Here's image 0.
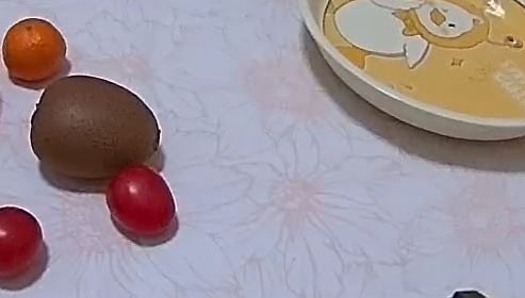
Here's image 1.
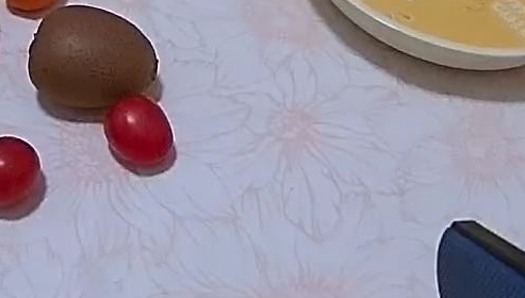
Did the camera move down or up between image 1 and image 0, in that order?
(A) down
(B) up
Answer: (B) up
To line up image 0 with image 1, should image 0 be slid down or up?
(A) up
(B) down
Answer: (A) up
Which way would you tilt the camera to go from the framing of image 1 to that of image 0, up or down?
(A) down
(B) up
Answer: (B) up
